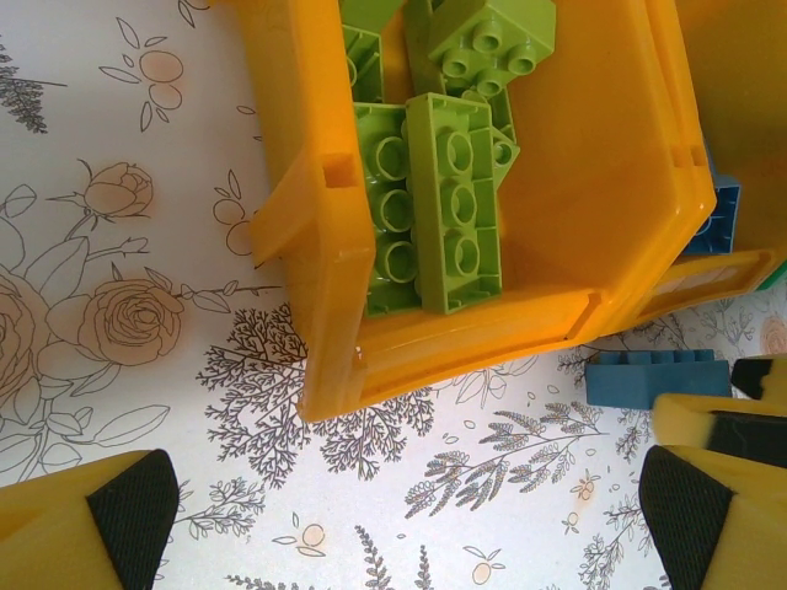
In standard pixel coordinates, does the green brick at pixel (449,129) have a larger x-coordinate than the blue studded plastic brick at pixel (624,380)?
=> no
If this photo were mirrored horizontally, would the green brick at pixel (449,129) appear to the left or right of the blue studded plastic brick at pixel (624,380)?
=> right
